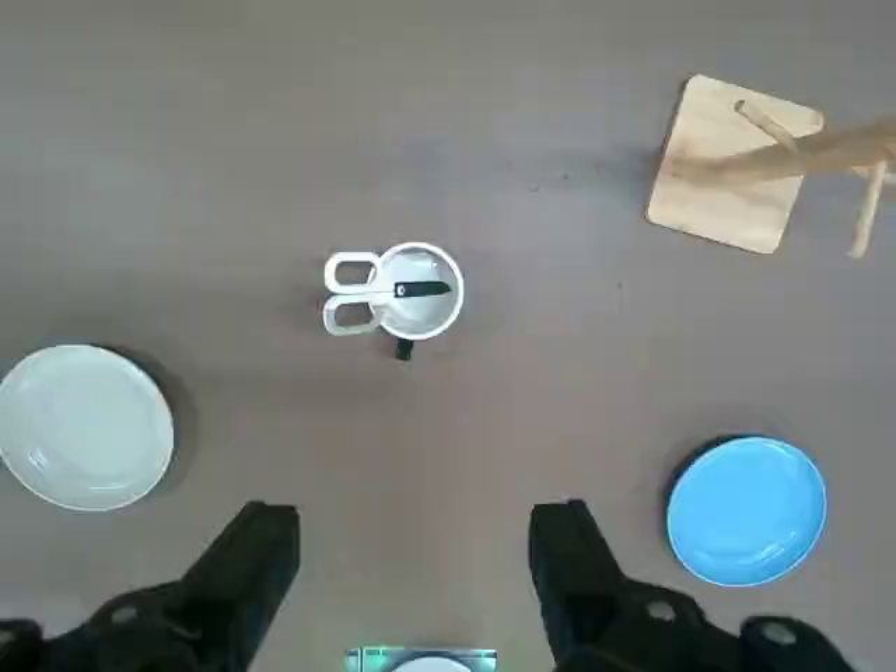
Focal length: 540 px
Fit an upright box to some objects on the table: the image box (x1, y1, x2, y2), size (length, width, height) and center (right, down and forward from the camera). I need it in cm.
1. white mug: [322, 242, 465, 342], [12.7, 9.8, 11.7], [-5.1, -4.7, 56.3] cm

